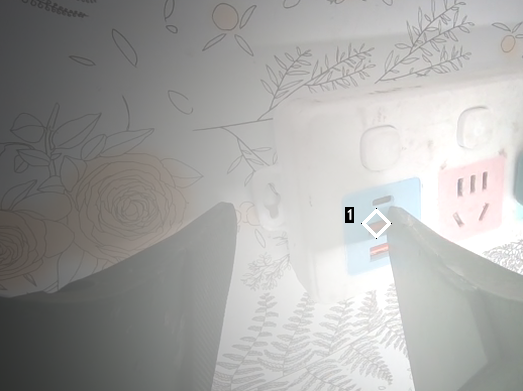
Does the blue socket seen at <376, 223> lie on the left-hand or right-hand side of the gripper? Right.
